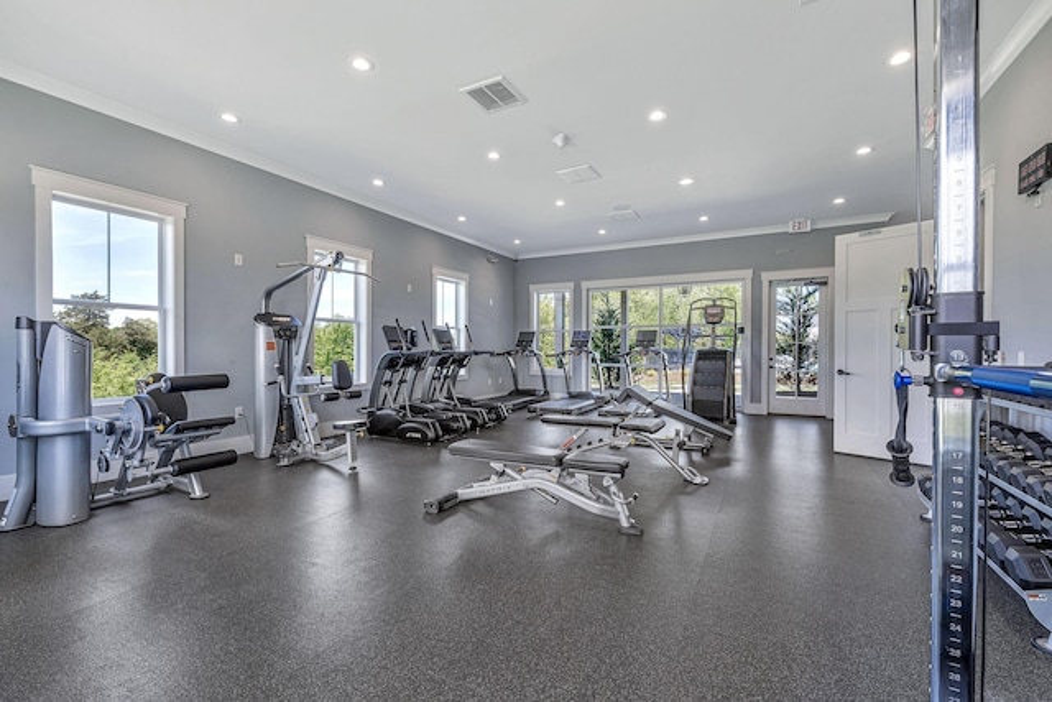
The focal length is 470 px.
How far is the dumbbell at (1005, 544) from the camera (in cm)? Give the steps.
Endpoints: (988, 525), (1017, 556)
Actual size: about 19.5 cm
Apparent size = sqrt((1017 - 988)^2 + (556 - 525)^2) = 42 px
Depth = focal length * actual size / apparent size = 470 * 19.5 / 42 = 218.2 cm
